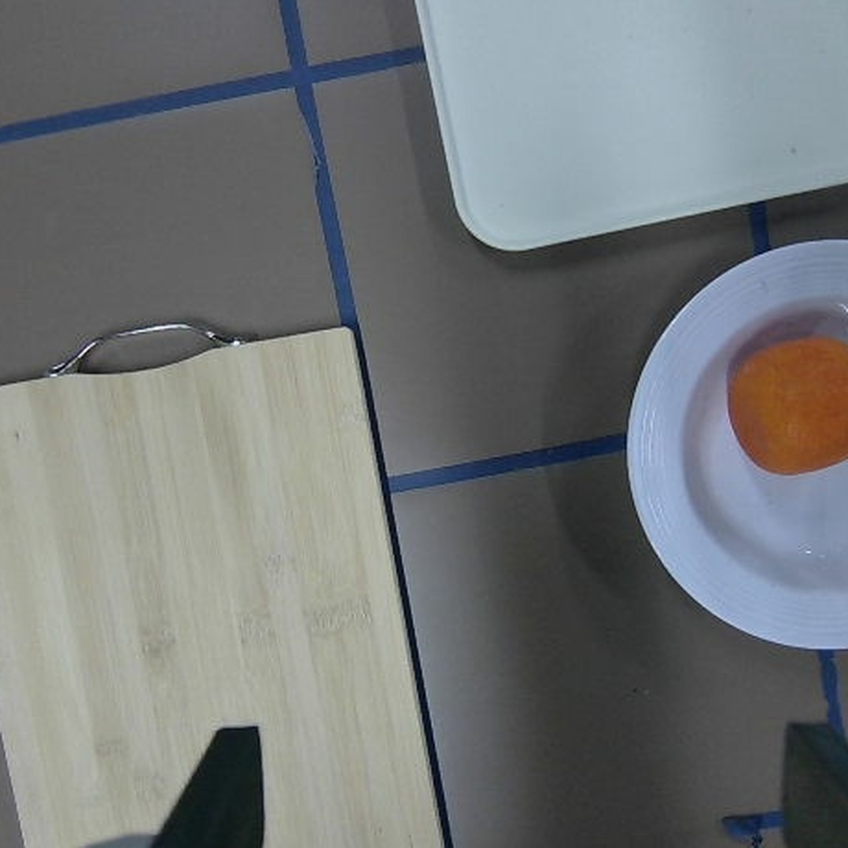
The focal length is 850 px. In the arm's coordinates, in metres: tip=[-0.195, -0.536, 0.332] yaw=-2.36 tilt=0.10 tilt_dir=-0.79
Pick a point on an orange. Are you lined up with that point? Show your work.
Orange: pixel (806, 408)
Going straight down, the gripper lands at: (476, 531)
Offset right in the image: about 0.163 m
Offset up in the image: about 0.068 m
Image right, in the arm's axes = (cos(yaw), sin(yaw)) = (cos(-2.36), sin(-2.36)) = (-0.710, -0.704)
Image up, in the arm's axes = (-sin(yaw), cos(yaw)) = (0.704, -0.710)
Move = offset right * image right + offset up * image up = 0.163 * (-0.710, -0.704) + 0.068 * (0.704, -0.710) = (-0.068, -0.163) m
New position = tip + move = (-0.195, -0.536) + (-0.068, -0.163) = (-0.263, -0.699) m
Length of the move = sqrt((-0.068)^2 + (-0.163)^2) = 0.177 m
Lined up (within 0.02 m)? 0.177 >= 0.02, so no
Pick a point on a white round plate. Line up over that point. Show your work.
White round plate: pixel (847, 555)
Going straight down, the gripper lands at: (476, 531)
Offset right in the image: about 0.211 m
Offset up in the image: about -0.016 m
Image right, in the arm's axes = (cos(yaw), sin(yaw)) = (cos(-2.36), sin(-2.36)) = (-0.710, -0.704)
Image up, in the arm's axes = (-sin(yaw), cos(yaw)) = (0.704, -0.710)
Move = offset right * image right + offset up * image up = 0.211 * (-0.710, -0.704) + (-0.016) * (0.704, -0.710) = (-0.161, -0.137) m
New position = tip + move = (-0.195, -0.536) + (-0.161, -0.137) = (-0.356, -0.673) m
Length of the move = sqrt((-0.161)^2 + (-0.137)^2) = 0.211 m
Lined up already (within 0.02 m)? 0.211 >= 0.02, so no
